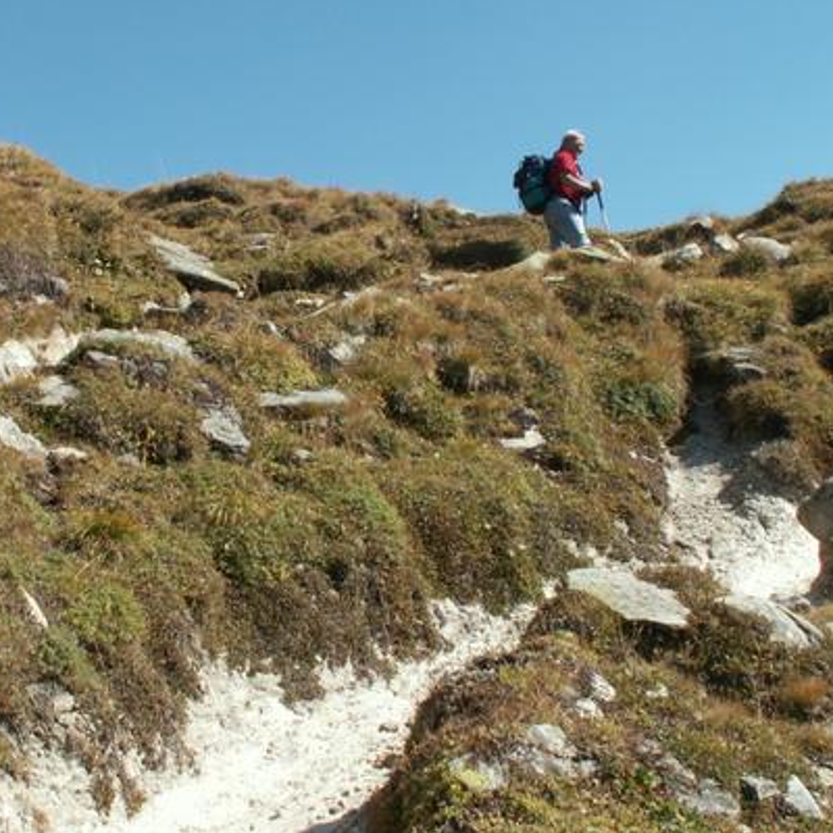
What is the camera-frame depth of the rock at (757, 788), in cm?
1020.3
